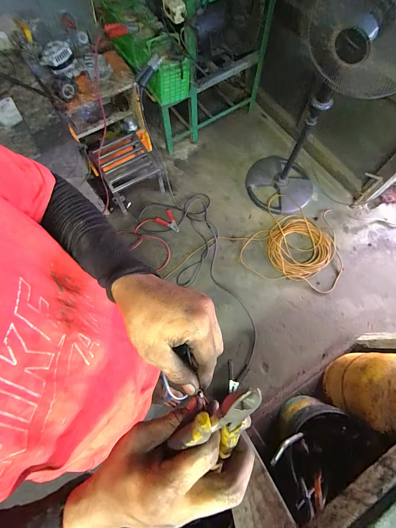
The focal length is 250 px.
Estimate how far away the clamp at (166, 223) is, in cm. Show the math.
Edges: (165, 211), (179, 230)
Real span ≈ 14.7 cm
Span in the image = √((179 − 165)² + (230 − 211)²) = 24 px
Depth = focal length × real span ÷ span in the image = 250 × 14.7 ÷ 24 = 153.1 cm
